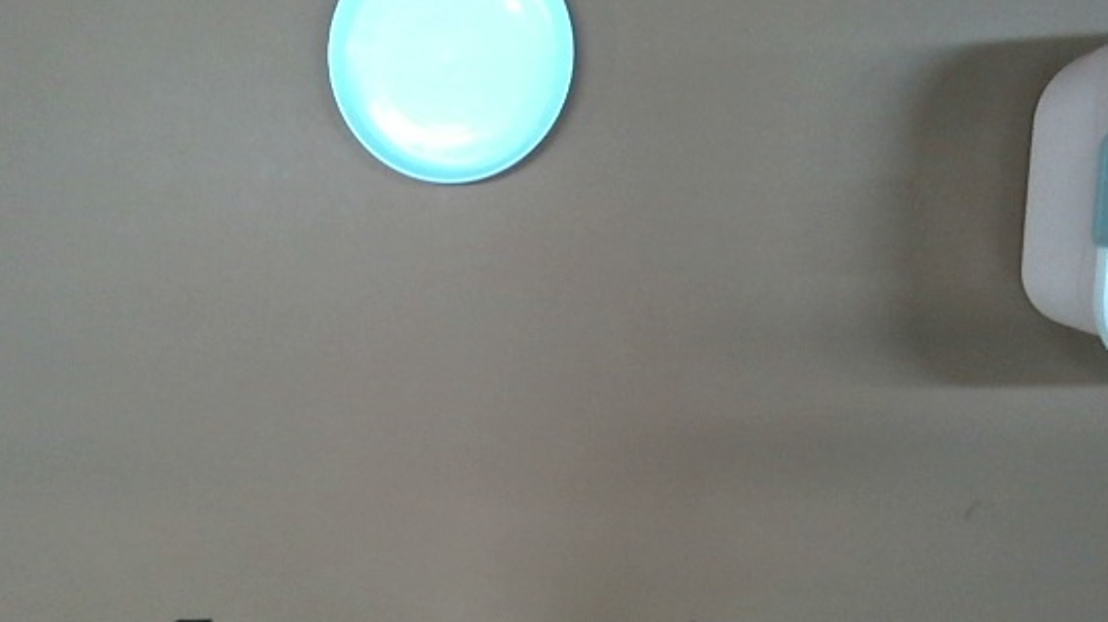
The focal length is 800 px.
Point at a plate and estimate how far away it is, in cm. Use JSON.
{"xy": [449, 29], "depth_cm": 60.2}
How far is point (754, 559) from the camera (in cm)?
66.6
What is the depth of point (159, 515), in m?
0.703
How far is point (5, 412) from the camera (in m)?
0.696
